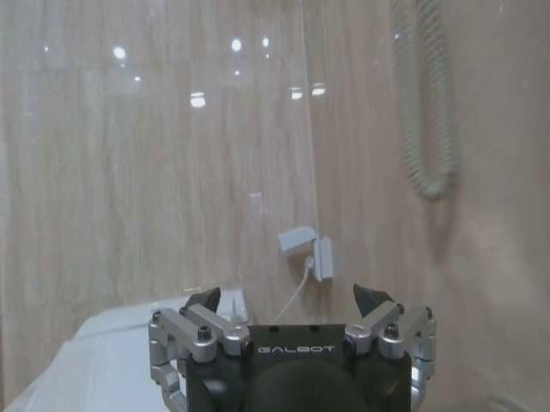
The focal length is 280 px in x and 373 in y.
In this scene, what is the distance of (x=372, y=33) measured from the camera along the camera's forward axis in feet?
1.562

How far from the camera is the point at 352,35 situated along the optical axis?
0.565m

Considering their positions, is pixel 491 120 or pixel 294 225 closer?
pixel 491 120

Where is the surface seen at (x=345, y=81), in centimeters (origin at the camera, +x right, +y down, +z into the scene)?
(15.1, -21.3, 62.2)

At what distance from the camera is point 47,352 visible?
832 millimetres

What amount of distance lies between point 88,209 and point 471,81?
3.318ft

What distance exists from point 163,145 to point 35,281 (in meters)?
0.507

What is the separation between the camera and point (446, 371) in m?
0.320

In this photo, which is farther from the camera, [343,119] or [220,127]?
[220,127]

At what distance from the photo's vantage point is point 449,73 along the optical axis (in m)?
0.294

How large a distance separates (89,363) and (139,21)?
0.853m

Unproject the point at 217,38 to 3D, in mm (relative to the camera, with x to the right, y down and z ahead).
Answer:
(-213, -451, 976)

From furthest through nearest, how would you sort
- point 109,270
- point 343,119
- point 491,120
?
point 109,270 → point 343,119 → point 491,120

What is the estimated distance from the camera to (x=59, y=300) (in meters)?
0.849

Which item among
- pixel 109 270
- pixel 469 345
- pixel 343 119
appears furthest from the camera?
pixel 109 270

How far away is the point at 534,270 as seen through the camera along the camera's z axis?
211mm

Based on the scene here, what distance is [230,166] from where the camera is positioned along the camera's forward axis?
0.926 metres

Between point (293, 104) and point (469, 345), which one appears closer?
point (469, 345)

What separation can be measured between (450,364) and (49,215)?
1093mm

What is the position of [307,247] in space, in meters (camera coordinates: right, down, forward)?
(0.098, 0.099, 0.926)

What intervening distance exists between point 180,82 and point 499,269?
0.956 meters

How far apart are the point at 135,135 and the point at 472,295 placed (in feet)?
3.150

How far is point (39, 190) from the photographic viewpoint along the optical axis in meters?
0.880
